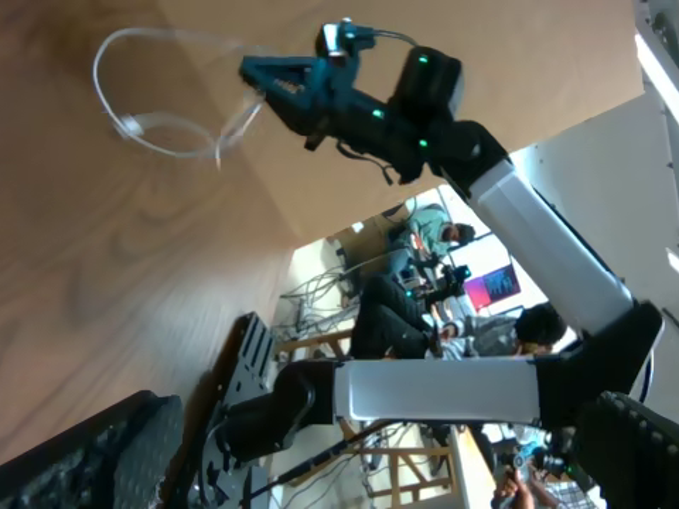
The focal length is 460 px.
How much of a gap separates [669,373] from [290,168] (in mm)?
5314

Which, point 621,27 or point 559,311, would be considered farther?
point 621,27

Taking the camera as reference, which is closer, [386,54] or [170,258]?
[170,258]

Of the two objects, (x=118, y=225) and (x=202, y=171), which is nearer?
(x=118, y=225)

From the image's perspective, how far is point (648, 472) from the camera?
0.073 meters

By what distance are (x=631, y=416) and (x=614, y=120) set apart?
418.8 centimetres

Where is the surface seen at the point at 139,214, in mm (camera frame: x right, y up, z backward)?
(-234, 47, -564)

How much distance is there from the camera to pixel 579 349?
0.377m

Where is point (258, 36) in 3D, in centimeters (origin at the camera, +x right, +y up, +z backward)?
(-14.3, 39.0, -83.4)

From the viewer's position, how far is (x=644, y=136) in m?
3.507

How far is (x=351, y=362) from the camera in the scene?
0.459 meters

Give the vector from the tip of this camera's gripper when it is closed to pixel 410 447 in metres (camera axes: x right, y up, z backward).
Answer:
(0.431, -1.140, -2.665)

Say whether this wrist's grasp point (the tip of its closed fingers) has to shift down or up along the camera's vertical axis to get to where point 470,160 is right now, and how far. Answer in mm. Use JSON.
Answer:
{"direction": "up", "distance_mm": 124}

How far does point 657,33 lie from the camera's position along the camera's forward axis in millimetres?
2838

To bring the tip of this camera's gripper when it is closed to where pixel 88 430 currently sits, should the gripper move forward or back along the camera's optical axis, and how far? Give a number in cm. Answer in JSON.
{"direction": "back", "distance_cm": 1.8}

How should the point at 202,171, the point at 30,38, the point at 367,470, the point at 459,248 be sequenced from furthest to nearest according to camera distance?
1. the point at 367,470
2. the point at 459,248
3. the point at 202,171
4. the point at 30,38

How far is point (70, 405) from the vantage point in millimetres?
391

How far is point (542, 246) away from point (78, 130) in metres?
0.499

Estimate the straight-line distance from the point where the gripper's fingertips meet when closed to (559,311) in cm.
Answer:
36.3

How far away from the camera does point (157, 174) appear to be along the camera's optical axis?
0.630 m

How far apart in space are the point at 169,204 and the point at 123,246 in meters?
0.127

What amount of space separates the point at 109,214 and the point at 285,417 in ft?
0.947

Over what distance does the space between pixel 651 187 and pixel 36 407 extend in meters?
4.471

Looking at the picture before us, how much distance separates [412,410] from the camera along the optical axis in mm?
429

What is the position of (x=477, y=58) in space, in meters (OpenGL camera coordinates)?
(0.258, 0.365, -0.835)

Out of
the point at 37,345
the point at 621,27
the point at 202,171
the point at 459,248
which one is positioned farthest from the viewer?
the point at 459,248

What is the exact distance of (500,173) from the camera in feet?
1.396
